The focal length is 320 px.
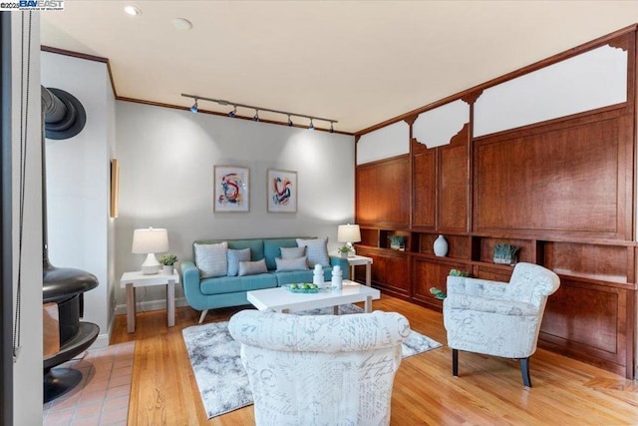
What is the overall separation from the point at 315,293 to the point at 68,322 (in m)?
1.99

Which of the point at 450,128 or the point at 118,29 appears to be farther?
the point at 450,128

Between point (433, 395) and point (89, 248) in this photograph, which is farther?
point (89, 248)

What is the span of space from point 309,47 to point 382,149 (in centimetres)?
266

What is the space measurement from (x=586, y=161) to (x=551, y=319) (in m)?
1.48

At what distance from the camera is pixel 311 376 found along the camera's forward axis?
4.52 feet

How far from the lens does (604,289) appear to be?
8.57ft

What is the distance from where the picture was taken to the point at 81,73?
291 cm

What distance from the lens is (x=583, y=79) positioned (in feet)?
9.00

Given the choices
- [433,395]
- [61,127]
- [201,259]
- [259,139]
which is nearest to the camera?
[433,395]

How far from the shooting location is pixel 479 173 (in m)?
3.63

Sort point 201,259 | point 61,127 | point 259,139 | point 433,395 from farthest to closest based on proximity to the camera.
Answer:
point 259,139 → point 201,259 → point 61,127 → point 433,395

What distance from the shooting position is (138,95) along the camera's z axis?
3.90m

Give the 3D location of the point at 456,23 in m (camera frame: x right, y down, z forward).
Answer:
(1.05, -1.44, 2.40)

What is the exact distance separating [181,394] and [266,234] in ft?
9.41

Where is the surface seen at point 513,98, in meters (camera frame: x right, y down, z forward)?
(2.02, -1.19, 3.27)

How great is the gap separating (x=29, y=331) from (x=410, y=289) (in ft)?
13.8

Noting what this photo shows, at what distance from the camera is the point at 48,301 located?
6.86ft

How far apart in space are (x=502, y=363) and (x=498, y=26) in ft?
8.95

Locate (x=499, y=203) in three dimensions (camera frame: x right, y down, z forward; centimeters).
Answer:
(196, -11, 341)

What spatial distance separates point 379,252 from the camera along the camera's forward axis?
511cm

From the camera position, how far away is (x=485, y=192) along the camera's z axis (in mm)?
3557

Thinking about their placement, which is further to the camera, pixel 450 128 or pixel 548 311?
pixel 450 128
